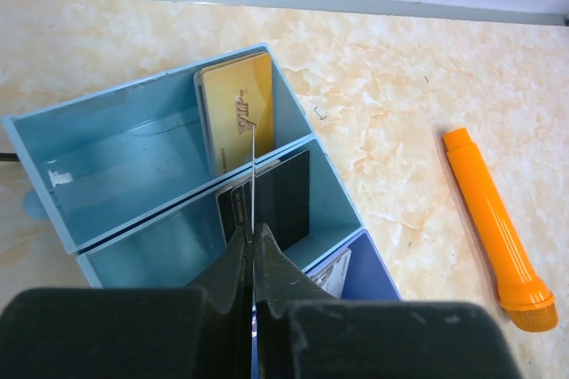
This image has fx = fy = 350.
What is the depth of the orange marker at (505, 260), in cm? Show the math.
Actual span ≈ 23.3 cm
Endpoints: (442, 135), (542, 331)
Apparent span = √((542 − 442)² + (331 − 135)²) = 220 px
Distance from the camera = focal length × actual span ÷ apparent span = 350 × 23.3 ÷ 220 = 37.1 cm
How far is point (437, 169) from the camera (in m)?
0.398
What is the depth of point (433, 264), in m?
0.364
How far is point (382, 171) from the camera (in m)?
0.361
